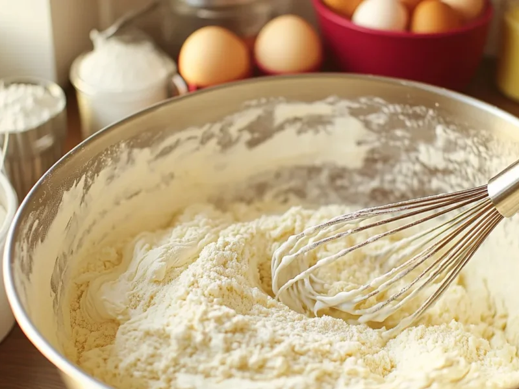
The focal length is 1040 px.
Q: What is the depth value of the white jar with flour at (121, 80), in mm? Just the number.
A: 687
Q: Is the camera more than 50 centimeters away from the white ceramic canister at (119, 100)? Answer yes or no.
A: yes
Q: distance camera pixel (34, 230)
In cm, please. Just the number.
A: 54.4
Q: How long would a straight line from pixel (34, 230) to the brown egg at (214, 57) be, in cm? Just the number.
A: 20.5
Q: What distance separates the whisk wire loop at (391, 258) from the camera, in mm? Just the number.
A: 637
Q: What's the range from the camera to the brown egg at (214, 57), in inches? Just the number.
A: 27.3
